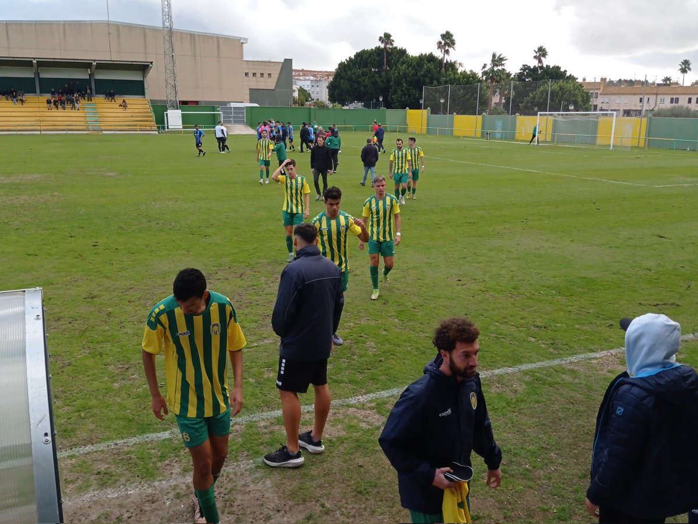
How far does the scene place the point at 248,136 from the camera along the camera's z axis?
5182 centimetres

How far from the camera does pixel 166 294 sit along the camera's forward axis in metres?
9.06

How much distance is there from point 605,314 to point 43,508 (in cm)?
762

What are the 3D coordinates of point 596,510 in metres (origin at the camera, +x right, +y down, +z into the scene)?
(1.55, 1.56, 3.67)

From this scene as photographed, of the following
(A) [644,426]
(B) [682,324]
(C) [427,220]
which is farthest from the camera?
(C) [427,220]

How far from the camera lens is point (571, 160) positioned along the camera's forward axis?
3163 cm

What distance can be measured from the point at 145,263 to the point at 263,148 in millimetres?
10240

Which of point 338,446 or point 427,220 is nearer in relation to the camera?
point 338,446

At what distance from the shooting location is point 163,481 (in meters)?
4.61

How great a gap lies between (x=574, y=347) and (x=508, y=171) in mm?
19383

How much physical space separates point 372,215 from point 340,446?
4.56m

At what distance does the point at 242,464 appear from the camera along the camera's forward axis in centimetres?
489

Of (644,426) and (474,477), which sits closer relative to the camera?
(644,426)

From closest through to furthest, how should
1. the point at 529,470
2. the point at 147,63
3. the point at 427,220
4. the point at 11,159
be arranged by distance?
1. the point at 529,470
2. the point at 427,220
3. the point at 11,159
4. the point at 147,63

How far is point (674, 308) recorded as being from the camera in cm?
861

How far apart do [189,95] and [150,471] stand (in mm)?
73679

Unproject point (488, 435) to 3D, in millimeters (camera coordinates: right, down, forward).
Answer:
(806, 1003, 3386)

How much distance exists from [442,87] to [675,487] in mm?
62091

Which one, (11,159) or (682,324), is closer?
(682,324)

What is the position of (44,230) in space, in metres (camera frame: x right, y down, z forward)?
(-6.99, -0.73, 13.42)

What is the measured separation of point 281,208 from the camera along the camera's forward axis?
16532 millimetres

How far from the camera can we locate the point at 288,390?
4.89m

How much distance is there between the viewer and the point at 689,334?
25.0 ft
